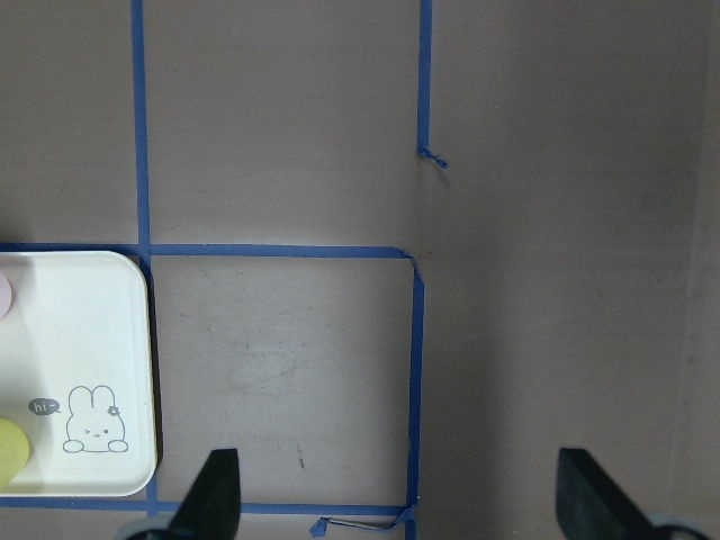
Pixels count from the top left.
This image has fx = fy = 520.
The spot at pixel (575, 147) lies at roughly 448 mm from the camera.
The Euclidean distance from the spot at pixel (542, 43) to the spot at pixel (663, 115) measures 121 mm.
A straight line from the spot at pixel (143, 100) to the spot at pixel (575, 147) would be 372 mm long.
The distance from the camera to the spot at pixel (323, 278) is 461 mm.
The actual distance between the spot at pixel (171, 468) and the spot at pixel (486, 133) is close to 414 mm.
In camera coordinates, the spot at pixel (486, 133) has a depth of 447 mm.
